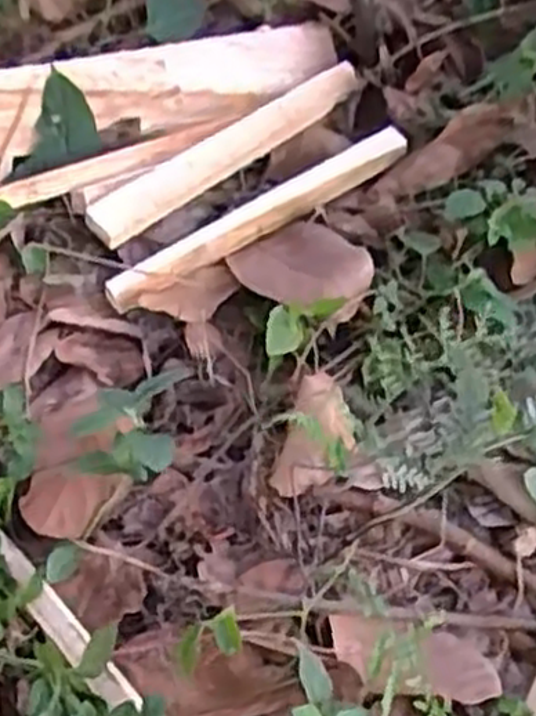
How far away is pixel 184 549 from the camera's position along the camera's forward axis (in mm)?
590

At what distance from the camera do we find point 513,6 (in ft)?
2.825

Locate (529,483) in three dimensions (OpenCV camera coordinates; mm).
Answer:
(146, 71, 572)

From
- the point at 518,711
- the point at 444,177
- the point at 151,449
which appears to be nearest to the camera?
the point at 518,711

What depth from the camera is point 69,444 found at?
0.594 meters

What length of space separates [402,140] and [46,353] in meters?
0.307

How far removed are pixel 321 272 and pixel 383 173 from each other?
0.142 metres

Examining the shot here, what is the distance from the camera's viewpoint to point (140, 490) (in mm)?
604

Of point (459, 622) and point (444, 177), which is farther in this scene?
point (444, 177)

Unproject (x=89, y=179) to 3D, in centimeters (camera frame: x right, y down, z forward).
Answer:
(-12.6, -12.4, 71.3)

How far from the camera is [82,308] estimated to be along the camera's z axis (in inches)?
26.99

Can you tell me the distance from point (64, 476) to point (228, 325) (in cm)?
15.7

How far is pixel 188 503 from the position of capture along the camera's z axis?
0.603 meters

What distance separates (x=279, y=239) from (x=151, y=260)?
0.092 meters

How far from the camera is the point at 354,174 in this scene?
29.70 inches

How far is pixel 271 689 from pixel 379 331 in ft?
0.831

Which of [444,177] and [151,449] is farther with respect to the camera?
[444,177]

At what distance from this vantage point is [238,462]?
61.4 centimetres

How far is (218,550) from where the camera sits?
23.31 inches

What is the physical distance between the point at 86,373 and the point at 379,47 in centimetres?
33.6

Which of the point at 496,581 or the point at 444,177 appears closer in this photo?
the point at 496,581

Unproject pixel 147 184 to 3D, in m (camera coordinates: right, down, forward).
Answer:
(-0.084, -0.118, 0.702)

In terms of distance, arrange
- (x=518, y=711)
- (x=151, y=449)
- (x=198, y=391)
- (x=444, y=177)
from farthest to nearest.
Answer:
(x=444, y=177) > (x=198, y=391) > (x=151, y=449) > (x=518, y=711)
